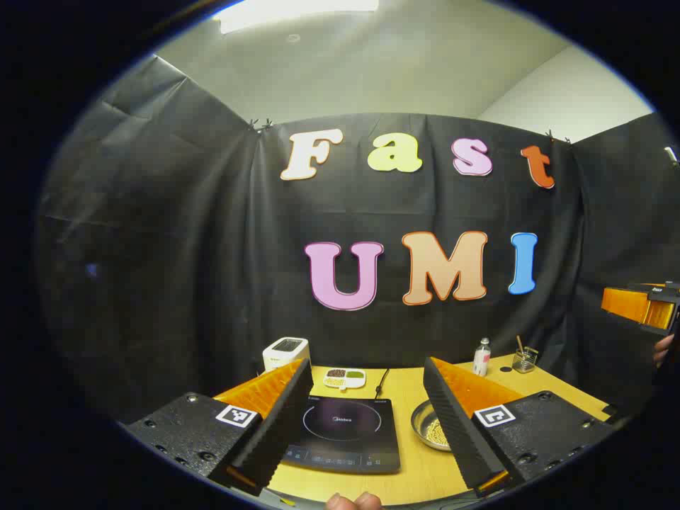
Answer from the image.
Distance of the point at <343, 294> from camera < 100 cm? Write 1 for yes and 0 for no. 1
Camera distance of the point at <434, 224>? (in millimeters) 775
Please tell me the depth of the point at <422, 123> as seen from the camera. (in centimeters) 79
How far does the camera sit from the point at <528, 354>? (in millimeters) 549
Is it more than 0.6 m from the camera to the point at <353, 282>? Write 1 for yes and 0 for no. 1
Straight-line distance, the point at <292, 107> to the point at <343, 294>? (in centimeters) 124
